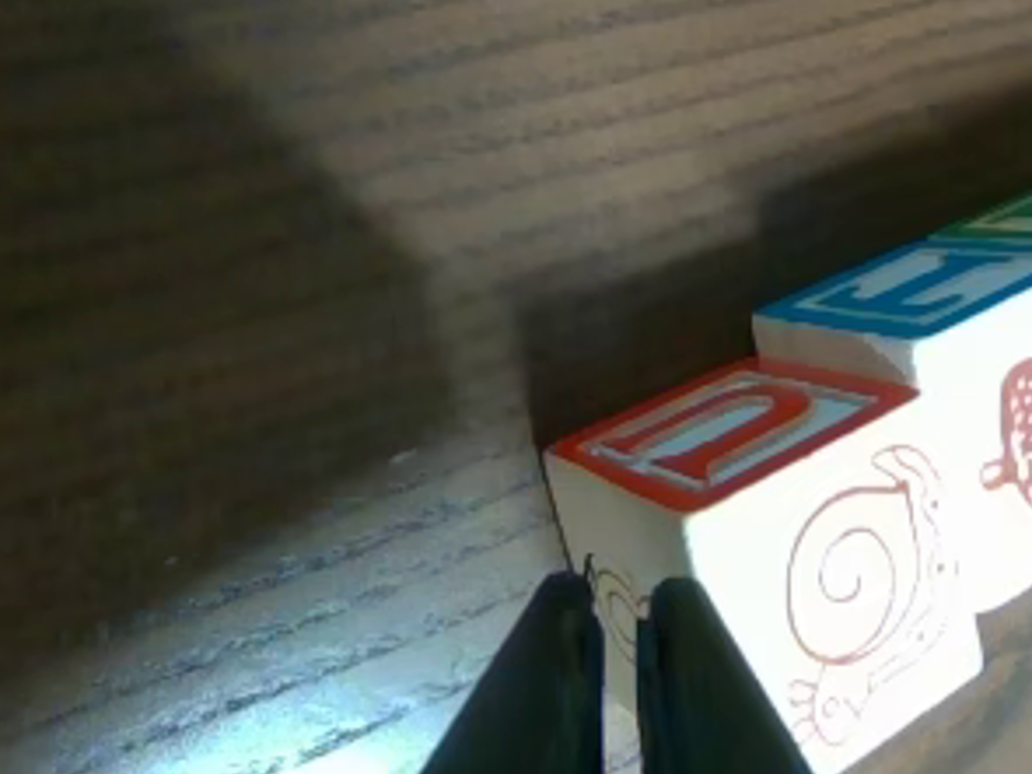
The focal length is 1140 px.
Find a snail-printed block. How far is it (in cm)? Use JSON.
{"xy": [764, 488], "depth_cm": 10.1}
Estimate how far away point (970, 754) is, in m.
0.159
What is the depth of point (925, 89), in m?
0.152
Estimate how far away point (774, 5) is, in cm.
13.8
